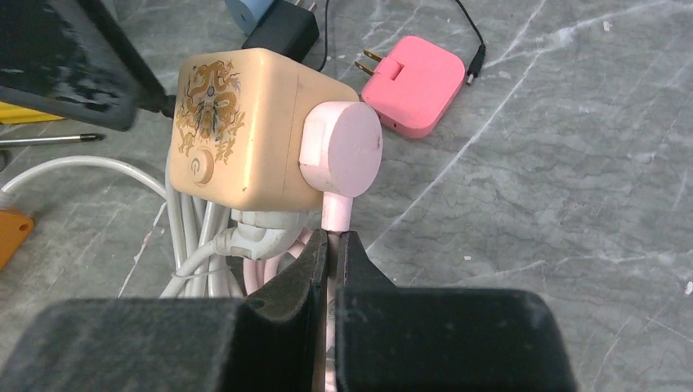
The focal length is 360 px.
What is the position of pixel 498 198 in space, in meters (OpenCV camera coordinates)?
(0.096, 0.002, 0.234)

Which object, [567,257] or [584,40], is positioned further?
[584,40]

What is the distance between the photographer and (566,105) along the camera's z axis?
0.246 metres

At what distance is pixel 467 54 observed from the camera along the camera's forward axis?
264mm

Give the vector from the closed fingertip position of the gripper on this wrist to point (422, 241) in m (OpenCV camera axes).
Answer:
(0.051, 0.012, 0.082)

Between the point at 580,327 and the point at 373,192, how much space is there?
0.493 ft

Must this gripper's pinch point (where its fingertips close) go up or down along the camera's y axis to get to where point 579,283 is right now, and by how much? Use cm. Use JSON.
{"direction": "down", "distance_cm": 3.6}

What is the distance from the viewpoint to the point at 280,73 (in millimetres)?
119

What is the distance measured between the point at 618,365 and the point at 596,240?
0.072 meters

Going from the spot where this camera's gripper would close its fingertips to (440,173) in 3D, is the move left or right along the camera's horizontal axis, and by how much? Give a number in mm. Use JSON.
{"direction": "right", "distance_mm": 66}

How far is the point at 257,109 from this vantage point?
116 mm

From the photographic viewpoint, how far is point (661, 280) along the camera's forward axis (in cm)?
21.2

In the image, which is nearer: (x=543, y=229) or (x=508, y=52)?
(x=543, y=229)

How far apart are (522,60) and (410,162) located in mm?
115

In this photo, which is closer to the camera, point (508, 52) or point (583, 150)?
point (583, 150)

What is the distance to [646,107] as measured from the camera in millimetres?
240

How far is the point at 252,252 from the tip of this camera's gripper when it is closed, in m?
0.039

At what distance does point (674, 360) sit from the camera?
201mm

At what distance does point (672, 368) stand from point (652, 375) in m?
0.012

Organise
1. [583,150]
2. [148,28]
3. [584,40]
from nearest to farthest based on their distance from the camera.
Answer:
[583,150] < [584,40] < [148,28]

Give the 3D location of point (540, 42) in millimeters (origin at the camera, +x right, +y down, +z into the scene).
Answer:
(139, -112, 261)

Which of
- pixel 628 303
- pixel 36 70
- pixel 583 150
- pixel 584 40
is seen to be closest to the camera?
pixel 36 70

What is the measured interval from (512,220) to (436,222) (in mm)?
49

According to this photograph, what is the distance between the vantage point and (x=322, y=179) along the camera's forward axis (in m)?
0.126

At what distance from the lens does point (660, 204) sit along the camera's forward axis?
22.3 centimetres

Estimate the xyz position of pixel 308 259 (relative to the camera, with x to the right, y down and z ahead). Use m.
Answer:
(-0.014, 0.020, 0.108)
